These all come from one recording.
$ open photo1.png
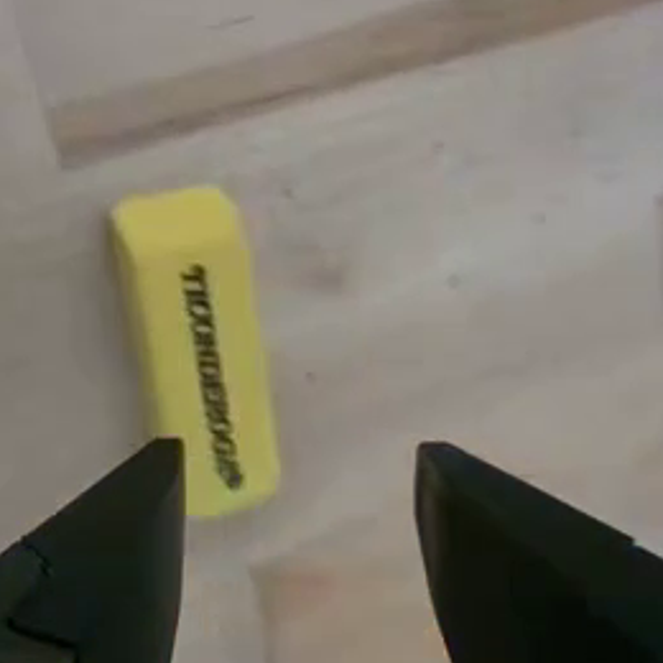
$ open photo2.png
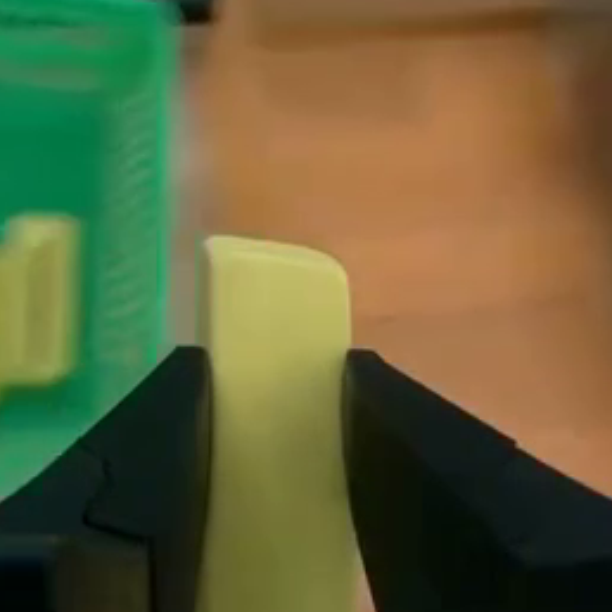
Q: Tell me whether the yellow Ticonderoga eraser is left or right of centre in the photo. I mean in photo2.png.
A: Left.
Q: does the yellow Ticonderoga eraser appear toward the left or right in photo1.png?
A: Left.
